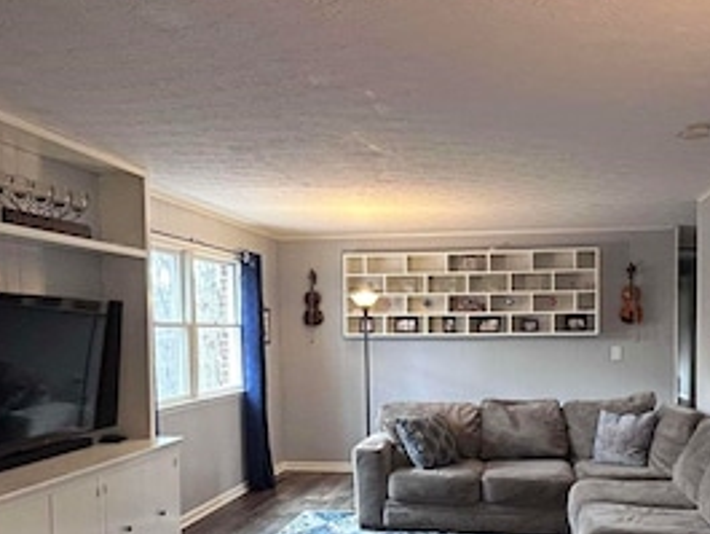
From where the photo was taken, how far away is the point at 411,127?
3255 mm

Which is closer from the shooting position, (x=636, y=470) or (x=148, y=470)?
(x=148, y=470)

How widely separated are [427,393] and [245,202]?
2633 millimetres

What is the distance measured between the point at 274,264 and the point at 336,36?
4920 mm

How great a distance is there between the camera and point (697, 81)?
2634mm

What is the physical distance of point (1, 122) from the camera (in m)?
3.23

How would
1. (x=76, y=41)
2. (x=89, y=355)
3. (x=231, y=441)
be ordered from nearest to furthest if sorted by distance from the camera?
(x=76, y=41) < (x=89, y=355) < (x=231, y=441)

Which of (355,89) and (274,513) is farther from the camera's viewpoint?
(274,513)

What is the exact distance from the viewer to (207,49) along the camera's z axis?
2.42 meters

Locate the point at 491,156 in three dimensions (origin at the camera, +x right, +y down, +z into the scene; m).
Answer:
(0.73, -0.55, 3.76)

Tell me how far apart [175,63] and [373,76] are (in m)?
0.66

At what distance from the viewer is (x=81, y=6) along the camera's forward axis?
7.03 feet

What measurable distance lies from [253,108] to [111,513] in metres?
2.04

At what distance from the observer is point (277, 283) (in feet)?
23.4

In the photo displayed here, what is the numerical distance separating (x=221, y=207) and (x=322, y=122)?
2.58 meters

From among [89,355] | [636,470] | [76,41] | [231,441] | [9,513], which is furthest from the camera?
[231,441]

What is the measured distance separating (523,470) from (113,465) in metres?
2.68

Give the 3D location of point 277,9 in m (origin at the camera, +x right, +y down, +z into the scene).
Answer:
(-0.20, -0.69, 2.11)

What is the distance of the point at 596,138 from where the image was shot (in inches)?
134

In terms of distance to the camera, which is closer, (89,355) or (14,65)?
(14,65)

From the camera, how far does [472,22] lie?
215 cm

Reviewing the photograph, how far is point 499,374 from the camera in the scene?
6.62 metres

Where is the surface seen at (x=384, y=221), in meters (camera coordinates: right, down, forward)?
(0.28, -0.35, 6.14)
